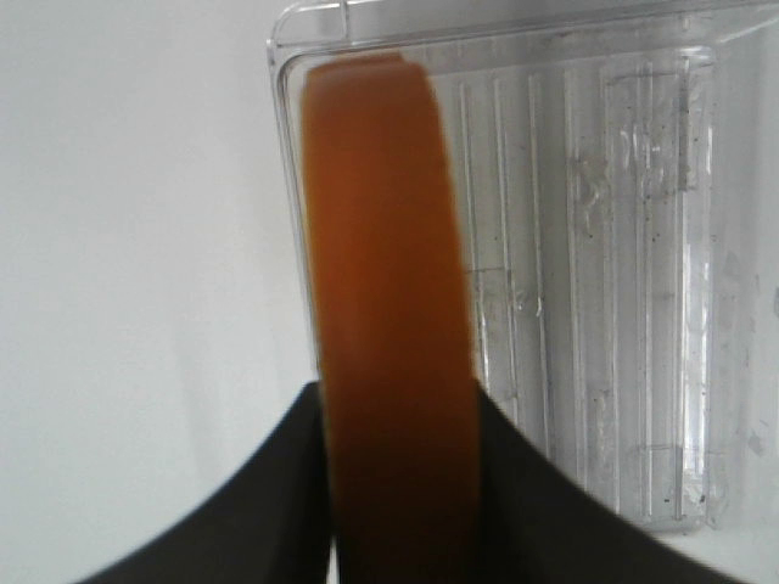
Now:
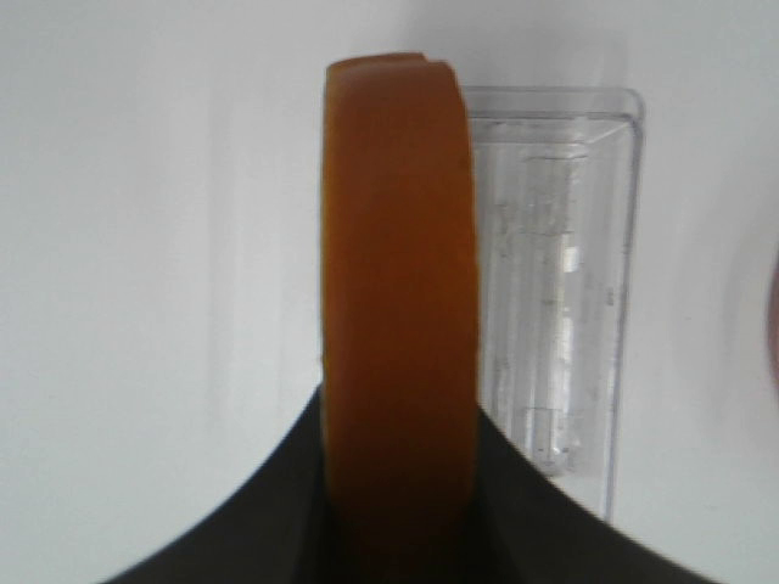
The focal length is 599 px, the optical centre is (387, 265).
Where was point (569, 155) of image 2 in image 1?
[683, 65]
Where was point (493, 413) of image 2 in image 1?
[590, 454]
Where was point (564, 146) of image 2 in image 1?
[673, 53]
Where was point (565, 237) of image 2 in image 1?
[685, 197]
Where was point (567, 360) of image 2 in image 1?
[699, 379]
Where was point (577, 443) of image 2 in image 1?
[720, 489]
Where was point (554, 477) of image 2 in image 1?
[687, 535]
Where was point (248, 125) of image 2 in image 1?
[188, 91]
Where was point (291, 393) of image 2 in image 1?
hidden
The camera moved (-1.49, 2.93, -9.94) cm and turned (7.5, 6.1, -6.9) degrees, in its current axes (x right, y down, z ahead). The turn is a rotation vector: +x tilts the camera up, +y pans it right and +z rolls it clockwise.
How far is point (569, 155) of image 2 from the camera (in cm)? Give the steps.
Match in image 1: (683, 65)
Lens distortion: small
Corrected for the turn = (683, 65) rotated by (-7.5, -6.1, 6.9) degrees = (615, 186)
Disparity in x = 615 - 569 = 46 px
Pixels from centre = 615 - 387 = 228 px
Depth = (focal length · move right - pixels from centre · move ahead) / disparity = (599 · (-1.49) - 228 · (-9.94)) / 46 = (-892.51 - (-2266.32)) / 46 = 1373.81 / 46 = 29.9 cm
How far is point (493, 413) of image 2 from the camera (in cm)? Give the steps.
Match in image 1: (590, 454)
Lens distortion: small
Corrected for the turn = (590, 454) rotated by (-7.5, -6.1, 6.9) degrees = (501, 558)
Disparity in y = 558 - 413 = 145 px
Pixels from centre = 558 - 265 = 293 px
Depth = (focal length · move down - pixels from centre · move ahead) / disparity = (599 · 2.93 - 293 · (-9.94)) / 145 = (1755.07 - (-2912.42)) / 145 = 4667.49 / 145 = 32.2 cm
